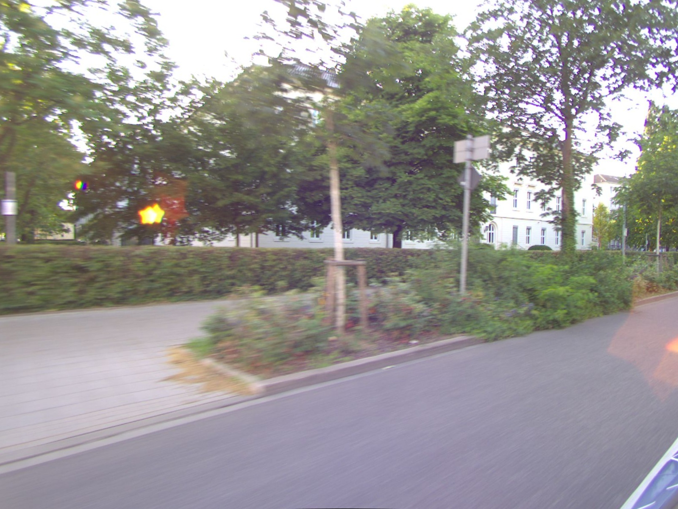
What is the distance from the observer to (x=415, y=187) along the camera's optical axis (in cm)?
1707

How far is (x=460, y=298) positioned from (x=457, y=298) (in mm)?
50

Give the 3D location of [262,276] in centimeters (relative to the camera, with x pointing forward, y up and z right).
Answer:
(1158, -57, -209)

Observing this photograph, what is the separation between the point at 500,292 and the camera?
8672mm

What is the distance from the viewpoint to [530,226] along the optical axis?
4848cm

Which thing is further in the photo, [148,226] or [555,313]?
[148,226]

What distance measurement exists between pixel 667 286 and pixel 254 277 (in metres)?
15.1

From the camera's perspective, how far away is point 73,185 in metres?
16.8

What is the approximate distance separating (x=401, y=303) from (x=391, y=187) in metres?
11.8

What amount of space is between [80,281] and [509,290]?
8.95m

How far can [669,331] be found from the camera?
777cm

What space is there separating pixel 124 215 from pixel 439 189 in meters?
13.2

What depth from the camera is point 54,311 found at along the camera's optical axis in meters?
8.41

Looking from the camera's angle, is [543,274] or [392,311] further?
[543,274]

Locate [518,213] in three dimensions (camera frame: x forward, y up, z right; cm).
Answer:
(4672, 440, 2017)

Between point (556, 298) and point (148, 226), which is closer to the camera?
point (556, 298)

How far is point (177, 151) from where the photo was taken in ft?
50.5

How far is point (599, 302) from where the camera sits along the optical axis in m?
10.4

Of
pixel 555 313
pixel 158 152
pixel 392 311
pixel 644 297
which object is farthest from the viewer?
pixel 158 152

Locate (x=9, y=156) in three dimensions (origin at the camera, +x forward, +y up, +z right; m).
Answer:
(16.23, 3.60, -12.57)

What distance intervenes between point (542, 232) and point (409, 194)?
3869 cm

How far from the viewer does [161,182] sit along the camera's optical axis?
19.0 metres

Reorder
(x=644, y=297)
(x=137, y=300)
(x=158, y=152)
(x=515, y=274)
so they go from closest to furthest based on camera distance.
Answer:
(x=515, y=274) < (x=137, y=300) < (x=644, y=297) < (x=158, y=152)
